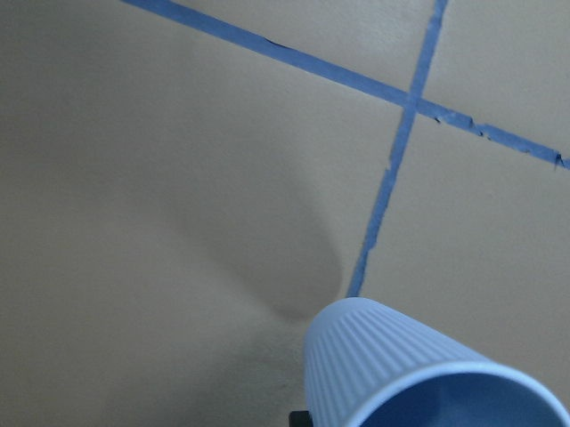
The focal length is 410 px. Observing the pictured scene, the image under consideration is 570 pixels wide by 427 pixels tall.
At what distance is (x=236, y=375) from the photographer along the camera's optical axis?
26.4 centimetres

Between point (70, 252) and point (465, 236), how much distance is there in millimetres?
255

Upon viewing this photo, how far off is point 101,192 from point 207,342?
0.361ft

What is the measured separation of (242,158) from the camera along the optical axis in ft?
0.821

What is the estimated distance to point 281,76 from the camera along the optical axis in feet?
0.821

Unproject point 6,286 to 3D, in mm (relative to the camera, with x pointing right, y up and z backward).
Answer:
(-154, -39, -227)

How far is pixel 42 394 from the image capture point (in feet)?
0.779

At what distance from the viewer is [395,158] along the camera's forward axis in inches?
10.78

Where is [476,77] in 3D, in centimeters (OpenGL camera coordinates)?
(13.0, 9.4, -28.1)

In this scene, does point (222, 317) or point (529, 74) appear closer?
point (222, 317)

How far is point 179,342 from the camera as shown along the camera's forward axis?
0.830ft

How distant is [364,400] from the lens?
15.7 centimetres

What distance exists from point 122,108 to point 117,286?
4.01 inches

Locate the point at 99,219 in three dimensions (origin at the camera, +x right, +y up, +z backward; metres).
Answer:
(-0.106, -0.002, -0.235)

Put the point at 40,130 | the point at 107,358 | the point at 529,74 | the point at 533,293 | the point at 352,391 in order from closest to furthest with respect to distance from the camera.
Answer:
the point at 352,391
the point at 40,130
the point at 107,358
the point at 529,74
the point at 533,293

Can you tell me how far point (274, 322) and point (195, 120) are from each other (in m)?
0.134

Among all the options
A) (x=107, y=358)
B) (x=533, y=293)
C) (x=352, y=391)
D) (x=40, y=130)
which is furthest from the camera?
(x=533, y=293)

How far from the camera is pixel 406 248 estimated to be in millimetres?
282

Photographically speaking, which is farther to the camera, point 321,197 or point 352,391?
point 321,197

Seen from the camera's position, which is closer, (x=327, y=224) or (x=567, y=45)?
(x=327, y=224)

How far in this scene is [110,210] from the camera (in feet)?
0.774

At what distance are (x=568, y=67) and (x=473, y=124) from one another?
89 mm
